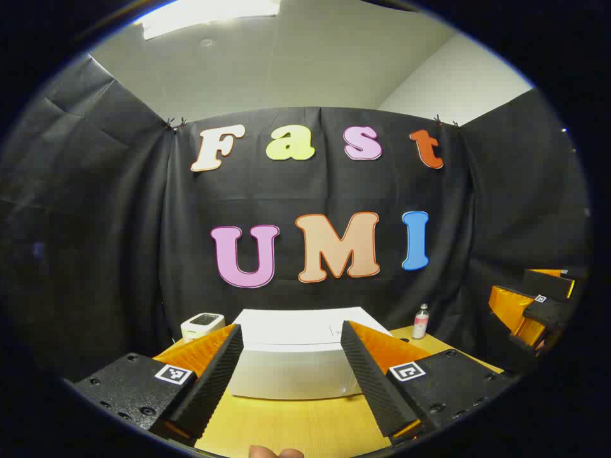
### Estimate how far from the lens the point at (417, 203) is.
around 83.5 cm

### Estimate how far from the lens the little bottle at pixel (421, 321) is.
around 65.1 cm

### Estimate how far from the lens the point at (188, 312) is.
around 75.8 cm

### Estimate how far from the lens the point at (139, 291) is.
around 62.7 cm

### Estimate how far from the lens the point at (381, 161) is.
around 86.8 cm

